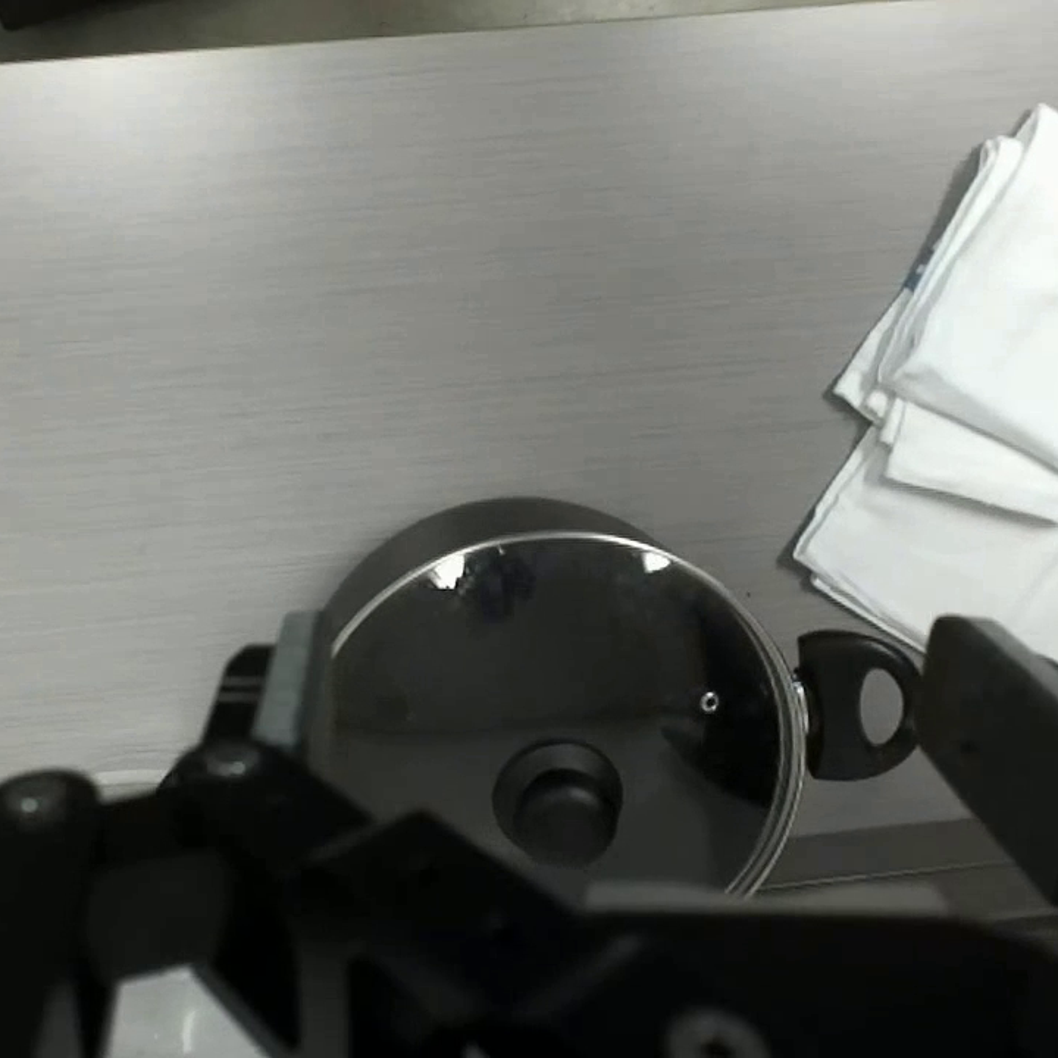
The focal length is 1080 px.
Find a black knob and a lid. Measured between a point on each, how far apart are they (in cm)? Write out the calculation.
Black knob: pixel (559, 783), depth: about 47.7 cm
Lid: pixel (566, 707), depth: about 50.9 cm
Offset across the image: about 3.0 cm
Depth offset = 50.9 - 47.7 = 3.2 cm
Straight-line distance = sqrt(offset across the image^2 + depth offset^2) = sqrt(3.0^2 + 3.2^2) = 4.4 cm
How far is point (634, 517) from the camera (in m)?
0.608
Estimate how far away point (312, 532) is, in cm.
59.8
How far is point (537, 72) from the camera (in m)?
0.540
